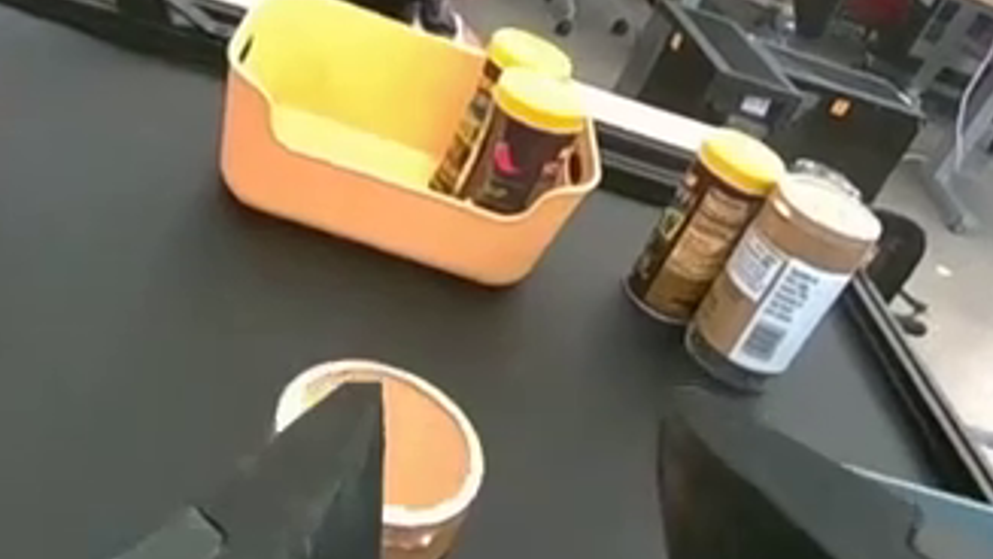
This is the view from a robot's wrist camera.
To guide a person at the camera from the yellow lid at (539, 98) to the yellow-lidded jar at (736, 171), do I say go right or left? Right.
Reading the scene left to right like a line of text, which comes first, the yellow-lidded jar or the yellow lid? The yellow lid.
